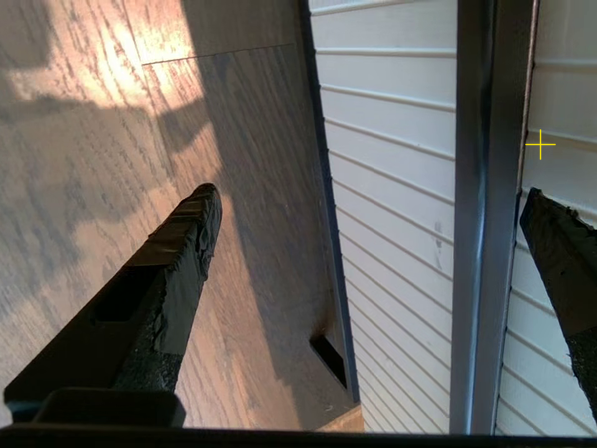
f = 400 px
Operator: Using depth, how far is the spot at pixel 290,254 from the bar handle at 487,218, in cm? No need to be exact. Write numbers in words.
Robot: thirty centimetres
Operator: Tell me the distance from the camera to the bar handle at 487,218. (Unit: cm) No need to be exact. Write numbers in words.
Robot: fourteen centimetres
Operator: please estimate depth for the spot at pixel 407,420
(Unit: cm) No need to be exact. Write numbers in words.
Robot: twenty-nine centimetres
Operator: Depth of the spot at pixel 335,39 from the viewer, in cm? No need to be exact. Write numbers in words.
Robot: twenty-two centimetres
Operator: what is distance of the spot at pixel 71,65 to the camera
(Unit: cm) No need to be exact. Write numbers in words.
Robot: twenty-nine centimetres
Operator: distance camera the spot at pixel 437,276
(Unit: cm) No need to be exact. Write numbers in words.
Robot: nineteen centimetres
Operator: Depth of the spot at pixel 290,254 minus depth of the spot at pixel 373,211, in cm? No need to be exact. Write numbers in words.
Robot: nineteen centimetres
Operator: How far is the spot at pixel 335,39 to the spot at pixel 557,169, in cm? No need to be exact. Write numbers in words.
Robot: fourteen centimetres
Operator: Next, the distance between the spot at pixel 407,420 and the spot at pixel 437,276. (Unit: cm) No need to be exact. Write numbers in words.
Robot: fifteen centimetres
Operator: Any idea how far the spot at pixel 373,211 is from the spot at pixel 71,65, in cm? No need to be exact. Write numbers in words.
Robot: twenty-three centimetres
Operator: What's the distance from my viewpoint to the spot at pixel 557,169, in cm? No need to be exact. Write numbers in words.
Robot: twelve centimetres
